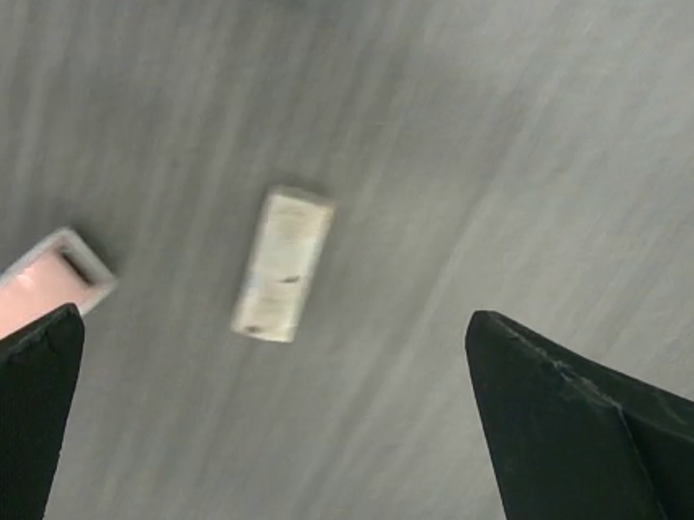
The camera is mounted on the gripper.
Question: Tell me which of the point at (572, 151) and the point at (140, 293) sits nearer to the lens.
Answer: The point at (572, 151).

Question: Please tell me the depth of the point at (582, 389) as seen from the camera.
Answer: 9.7 centimetres.

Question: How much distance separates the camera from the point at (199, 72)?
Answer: 20.1 centimetres.

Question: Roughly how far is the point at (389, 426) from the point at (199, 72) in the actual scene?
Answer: 14.9 centimetres.

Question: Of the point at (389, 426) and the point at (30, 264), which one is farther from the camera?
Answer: The point at (389, 426).

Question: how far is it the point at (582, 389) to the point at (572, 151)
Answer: 12.4 centimetres.

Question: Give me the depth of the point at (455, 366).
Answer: 23.8 centimetres.

